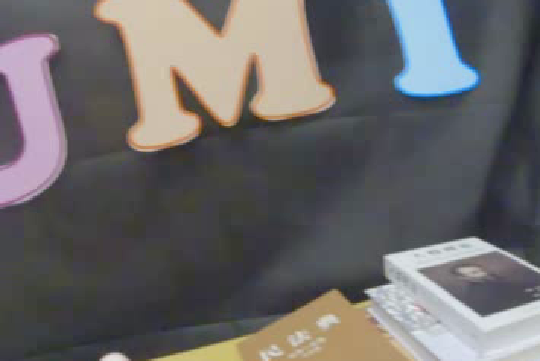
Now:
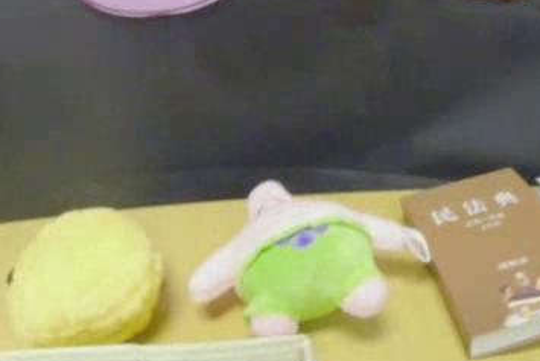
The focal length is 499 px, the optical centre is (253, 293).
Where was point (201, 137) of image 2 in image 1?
[62, 313]
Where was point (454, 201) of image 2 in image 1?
[280, 337]
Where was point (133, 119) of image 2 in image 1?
[0, 304]
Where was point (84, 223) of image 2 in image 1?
out of view
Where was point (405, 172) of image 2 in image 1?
[261, 313]
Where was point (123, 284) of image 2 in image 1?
out of view
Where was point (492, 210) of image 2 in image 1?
[314, 337]
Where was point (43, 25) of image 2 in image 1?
out of view
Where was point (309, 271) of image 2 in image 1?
out of view
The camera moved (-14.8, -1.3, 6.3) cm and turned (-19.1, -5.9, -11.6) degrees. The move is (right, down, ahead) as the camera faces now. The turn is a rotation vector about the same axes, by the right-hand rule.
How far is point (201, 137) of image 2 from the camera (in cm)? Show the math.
Match in image 1: (62, 313)
Lens distortion: too large to triangulate
Depth ≈ 79.9 cm
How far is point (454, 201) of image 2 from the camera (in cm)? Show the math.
Match in image 1: (280, 337)
Lens distortion: too large to triangulate
Depth ≈ 62.1 cm
